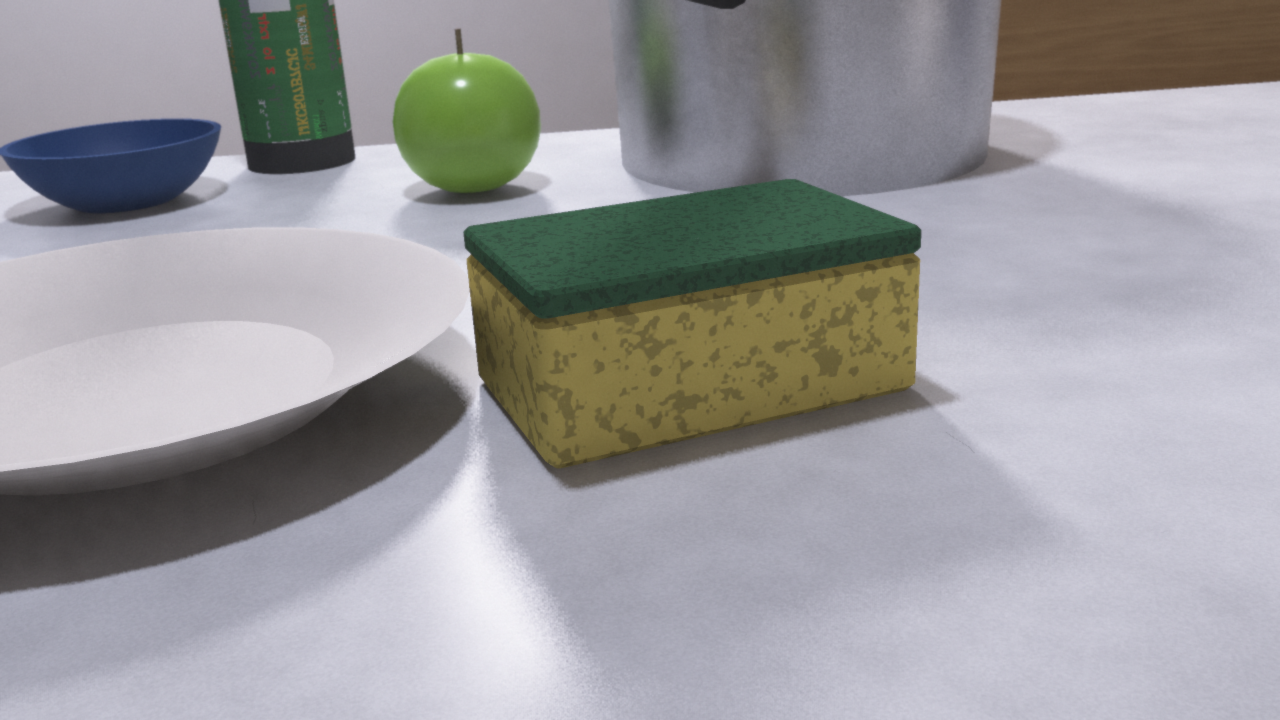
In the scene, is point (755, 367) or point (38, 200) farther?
point (38, 200)

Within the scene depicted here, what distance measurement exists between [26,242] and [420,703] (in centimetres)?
35.8

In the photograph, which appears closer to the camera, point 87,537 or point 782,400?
point 87,537

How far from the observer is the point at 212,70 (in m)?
3.065

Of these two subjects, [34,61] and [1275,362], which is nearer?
[1275,362]

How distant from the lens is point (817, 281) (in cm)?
25.7

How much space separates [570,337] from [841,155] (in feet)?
0.804

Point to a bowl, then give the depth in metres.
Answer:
(115, 172), 0.469 metres

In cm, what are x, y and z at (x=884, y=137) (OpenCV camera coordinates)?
(9.5, -8.7, 45.3)

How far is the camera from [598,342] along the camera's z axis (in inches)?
9.51

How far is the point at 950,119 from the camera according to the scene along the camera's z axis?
465 mm

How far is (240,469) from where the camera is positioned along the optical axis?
10.14 inches

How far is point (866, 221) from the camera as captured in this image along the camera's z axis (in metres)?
0.271

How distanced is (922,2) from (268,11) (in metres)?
0.288

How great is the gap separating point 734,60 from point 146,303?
231mm

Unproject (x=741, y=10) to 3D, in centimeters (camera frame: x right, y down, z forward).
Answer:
(3.8, -13.2, 43.8)

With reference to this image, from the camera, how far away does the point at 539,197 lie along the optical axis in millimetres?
483

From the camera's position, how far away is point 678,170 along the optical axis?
479 millimetres
